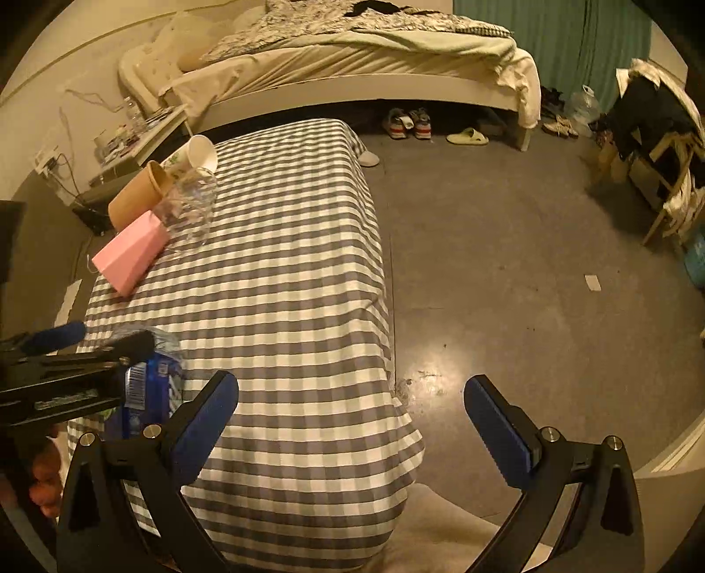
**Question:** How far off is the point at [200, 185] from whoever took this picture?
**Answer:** 34.0cm.

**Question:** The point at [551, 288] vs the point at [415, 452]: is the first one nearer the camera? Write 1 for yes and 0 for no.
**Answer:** 0

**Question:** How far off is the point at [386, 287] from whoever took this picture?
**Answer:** 82.2cm.

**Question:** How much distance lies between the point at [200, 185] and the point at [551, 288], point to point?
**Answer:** 100.6cm.

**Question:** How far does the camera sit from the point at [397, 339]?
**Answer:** 74.0cm.

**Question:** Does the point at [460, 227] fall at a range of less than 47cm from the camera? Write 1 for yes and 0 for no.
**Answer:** 0

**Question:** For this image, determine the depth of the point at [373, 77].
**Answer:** 93.6cm.

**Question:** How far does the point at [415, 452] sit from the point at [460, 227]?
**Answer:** 87.7cm.

